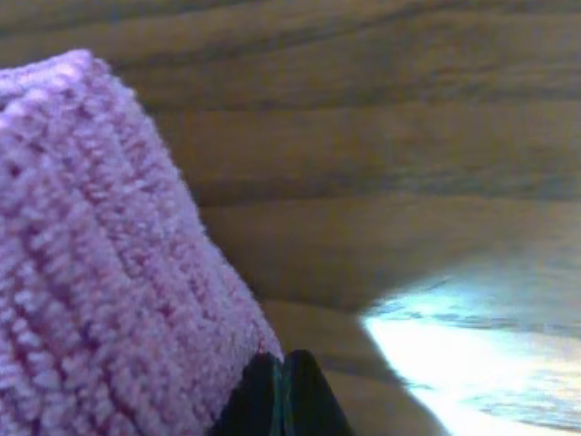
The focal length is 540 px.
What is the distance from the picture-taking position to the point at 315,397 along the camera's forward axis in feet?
0.245

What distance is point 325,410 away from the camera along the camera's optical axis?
0.233ft

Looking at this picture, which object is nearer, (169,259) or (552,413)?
(169,259)

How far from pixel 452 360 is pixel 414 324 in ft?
0.033

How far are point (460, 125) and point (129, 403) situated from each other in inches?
2.34

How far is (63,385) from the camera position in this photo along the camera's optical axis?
0.204 feet

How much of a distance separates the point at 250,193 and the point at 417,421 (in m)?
0.056

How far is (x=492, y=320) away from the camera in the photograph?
0.093 m

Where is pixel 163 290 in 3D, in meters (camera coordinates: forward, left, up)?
(0.075, 0.018, -0.010)

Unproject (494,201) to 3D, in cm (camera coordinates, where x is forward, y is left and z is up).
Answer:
(8.3, -3.1, 0.3)

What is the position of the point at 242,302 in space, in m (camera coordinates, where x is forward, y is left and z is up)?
(0.092, 0.008, -0.014)

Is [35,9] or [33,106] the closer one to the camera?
[33,106]

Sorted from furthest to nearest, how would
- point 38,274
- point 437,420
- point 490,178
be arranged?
point 437,420
point 490,178
point 38,274

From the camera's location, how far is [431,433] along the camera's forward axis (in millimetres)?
108

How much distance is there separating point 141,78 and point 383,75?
3.9 centimetres

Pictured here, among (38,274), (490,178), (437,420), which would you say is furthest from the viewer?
(437,420)

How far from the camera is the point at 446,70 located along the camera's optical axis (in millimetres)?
75

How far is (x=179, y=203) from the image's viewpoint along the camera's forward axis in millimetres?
81

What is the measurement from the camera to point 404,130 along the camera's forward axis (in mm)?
81

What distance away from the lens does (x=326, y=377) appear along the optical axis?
0.352ft

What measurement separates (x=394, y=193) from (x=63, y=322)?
0.170ft

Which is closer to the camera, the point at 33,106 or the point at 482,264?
the point at 33,106
